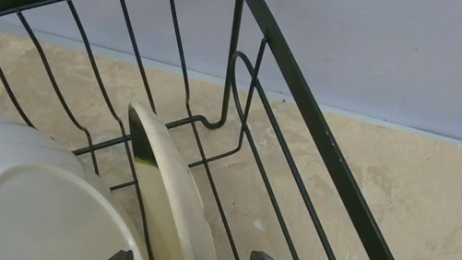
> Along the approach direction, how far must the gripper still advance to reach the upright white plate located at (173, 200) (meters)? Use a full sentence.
Along where the gripper points, the separation between its tips and the upright white plate located at (173, 200) is 0.020 meters.
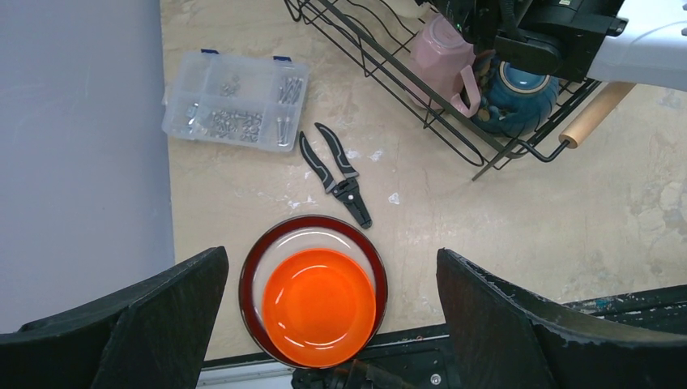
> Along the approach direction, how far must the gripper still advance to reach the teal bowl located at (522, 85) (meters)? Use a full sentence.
Along where the gripper points, the separation between its tips and the teal bowl located at (522, 85) is 0.304 meters.
